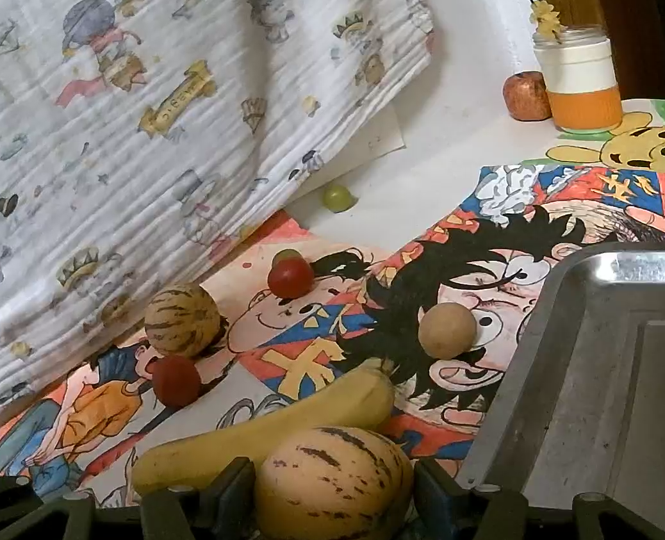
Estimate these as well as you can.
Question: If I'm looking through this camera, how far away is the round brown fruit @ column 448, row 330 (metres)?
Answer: 0.216 m

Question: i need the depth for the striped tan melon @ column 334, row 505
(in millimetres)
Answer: 107 mm

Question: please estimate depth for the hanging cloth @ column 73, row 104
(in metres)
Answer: 0.292 m

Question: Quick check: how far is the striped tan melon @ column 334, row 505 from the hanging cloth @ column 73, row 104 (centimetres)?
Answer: 31.7 cm

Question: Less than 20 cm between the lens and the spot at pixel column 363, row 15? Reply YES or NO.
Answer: NO

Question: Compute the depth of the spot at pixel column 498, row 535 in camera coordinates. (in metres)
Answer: 0.067 m

